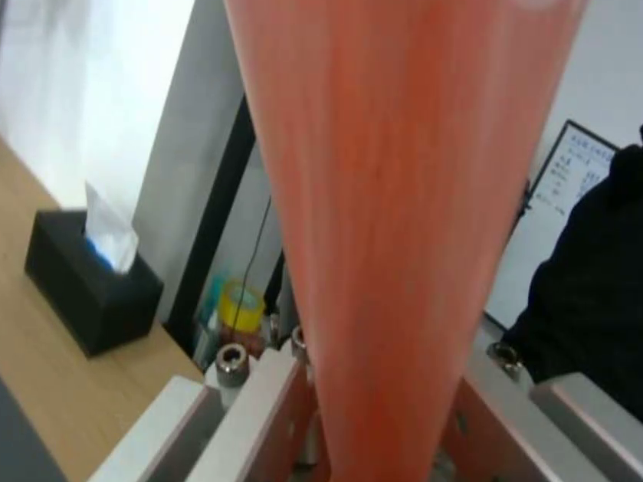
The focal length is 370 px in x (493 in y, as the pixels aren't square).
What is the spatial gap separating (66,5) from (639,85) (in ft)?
8.44

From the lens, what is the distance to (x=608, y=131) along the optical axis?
2.10 m

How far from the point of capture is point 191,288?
879 mm

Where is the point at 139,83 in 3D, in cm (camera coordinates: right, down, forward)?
(-35.7, -23.0, 71.0)

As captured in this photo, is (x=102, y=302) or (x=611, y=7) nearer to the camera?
(x=102, y=302)

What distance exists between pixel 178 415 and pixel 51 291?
2.169 ft

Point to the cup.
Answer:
[407, 205]

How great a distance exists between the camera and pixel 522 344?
745 millimetres

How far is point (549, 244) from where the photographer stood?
225.4 centimetres

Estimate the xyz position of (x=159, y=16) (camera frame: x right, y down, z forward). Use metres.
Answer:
(-0.301, -0.312, 0.677)

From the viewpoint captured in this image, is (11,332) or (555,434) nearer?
(555,434)

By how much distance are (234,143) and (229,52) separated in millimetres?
138

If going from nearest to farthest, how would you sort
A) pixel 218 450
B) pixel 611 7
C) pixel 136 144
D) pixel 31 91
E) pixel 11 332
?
pixel 218 450 → pixel 11 332 → pixel 136 144 → pixel 31 91 → pixel 611 7

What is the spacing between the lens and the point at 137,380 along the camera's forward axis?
1.919ft

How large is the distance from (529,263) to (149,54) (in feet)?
7.51

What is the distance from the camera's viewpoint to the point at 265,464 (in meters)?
0.07

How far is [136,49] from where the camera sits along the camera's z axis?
2.316 feet

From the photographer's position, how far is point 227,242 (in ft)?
3.16
